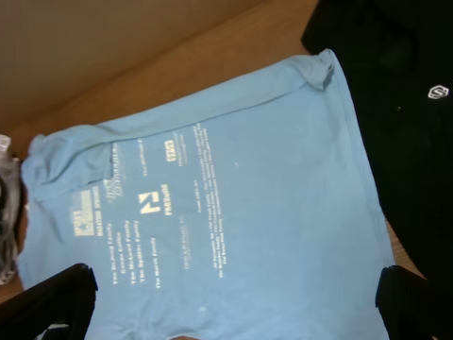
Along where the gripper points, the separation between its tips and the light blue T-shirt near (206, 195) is 39 cm.
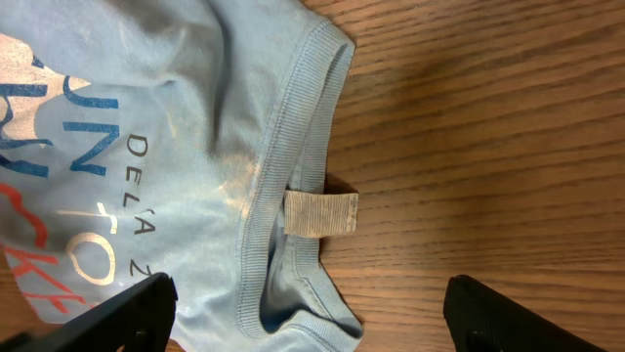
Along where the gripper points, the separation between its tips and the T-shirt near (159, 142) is 10 cm.
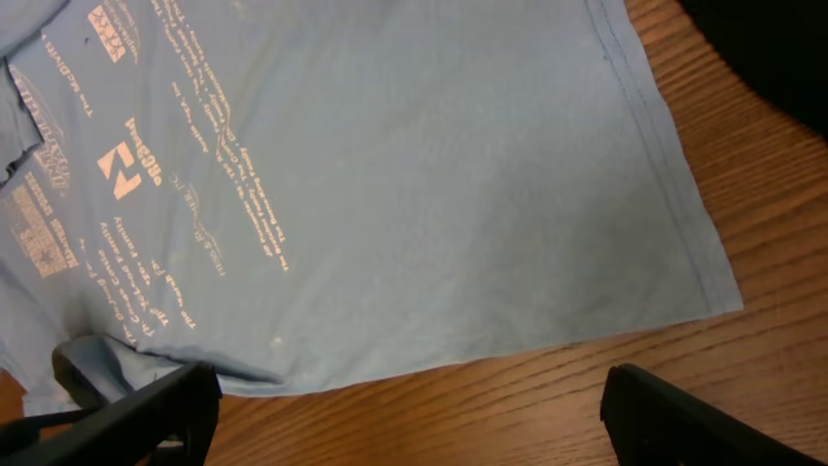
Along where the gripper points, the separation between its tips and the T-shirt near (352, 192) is 19 cm.
